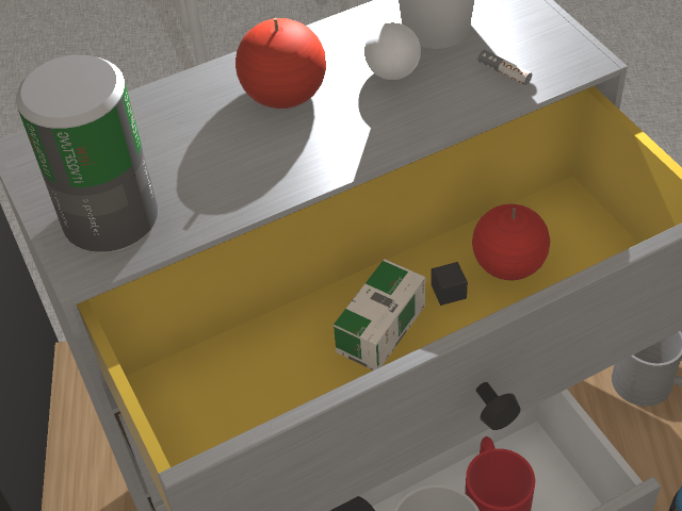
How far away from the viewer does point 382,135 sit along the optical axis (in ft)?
2.631

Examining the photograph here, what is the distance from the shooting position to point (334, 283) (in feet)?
2.883

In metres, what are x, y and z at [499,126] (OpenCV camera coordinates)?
(0.122, -0.100, 0.847)

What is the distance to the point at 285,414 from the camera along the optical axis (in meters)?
0.660

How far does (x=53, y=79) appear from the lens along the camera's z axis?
673 millimetres

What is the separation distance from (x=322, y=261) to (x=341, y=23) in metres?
0.196

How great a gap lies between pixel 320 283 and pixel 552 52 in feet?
0.841

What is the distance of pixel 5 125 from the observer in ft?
9.233

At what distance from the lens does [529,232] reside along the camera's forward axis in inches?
32.82

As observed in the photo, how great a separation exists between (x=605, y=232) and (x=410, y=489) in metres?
0.425

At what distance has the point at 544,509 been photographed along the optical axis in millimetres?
1167

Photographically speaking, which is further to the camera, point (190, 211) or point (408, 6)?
point (408, 6)

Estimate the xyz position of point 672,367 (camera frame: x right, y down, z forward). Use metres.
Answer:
(0.365, 0.124, 1.204)

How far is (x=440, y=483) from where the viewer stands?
1.194m

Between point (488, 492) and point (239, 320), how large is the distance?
0.428 m

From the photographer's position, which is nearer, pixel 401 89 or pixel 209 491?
pixel 209 491

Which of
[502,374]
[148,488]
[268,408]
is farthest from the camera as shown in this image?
[148,488]
